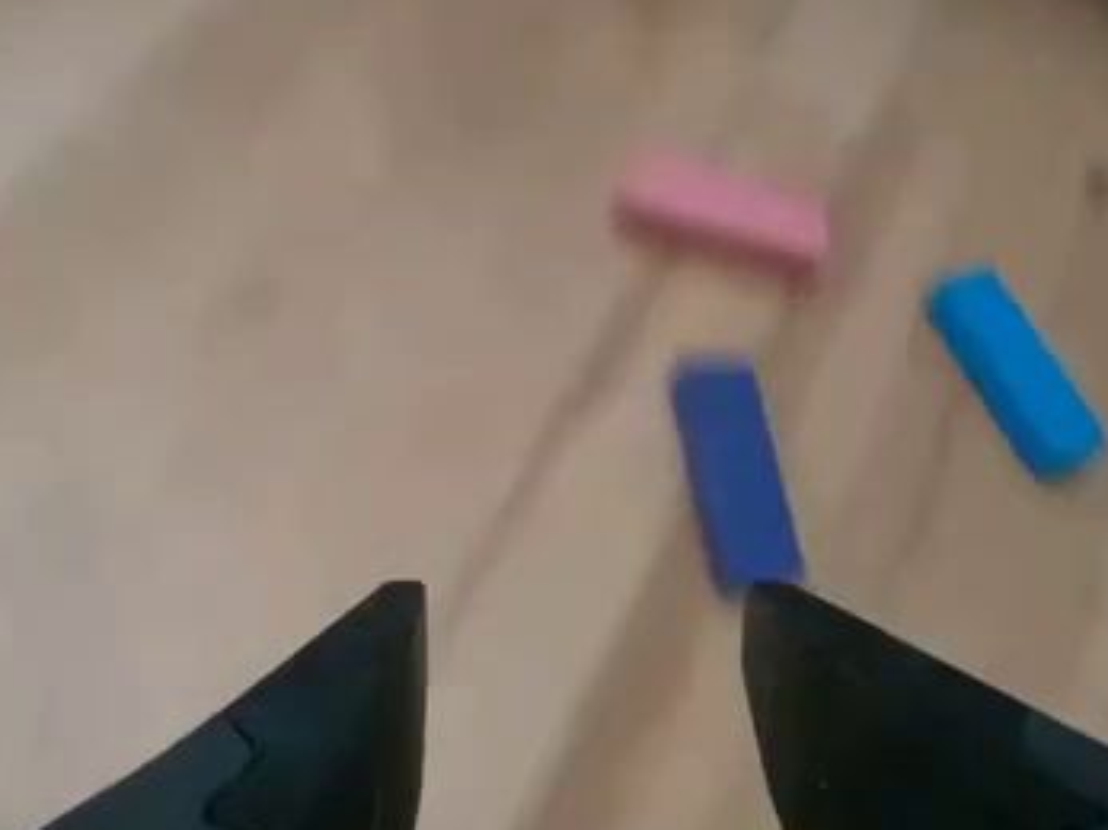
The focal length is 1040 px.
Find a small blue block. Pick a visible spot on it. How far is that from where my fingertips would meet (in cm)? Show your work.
Where the fingertips would meet: at (576, 635), depth ~ 11.0 cm
Small blue block: at (1007, 362), depth ~ 36.1 cm
Ahead = object depth - fingertip depth = 36.1 - 11.0 = 25.1 cm
Right of the fingertips ~ 17.4 cm
Down from the fingertips ~ -5.1 cm
Total distance = sqrt(ahead**2 + right**2 + down**2) = sqrt(25.1**2 + 17.4**2 + (-5.1)**2) = 31.0 cm
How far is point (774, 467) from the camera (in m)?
0.324
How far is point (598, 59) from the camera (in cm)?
40.3
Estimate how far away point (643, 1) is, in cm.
42.2
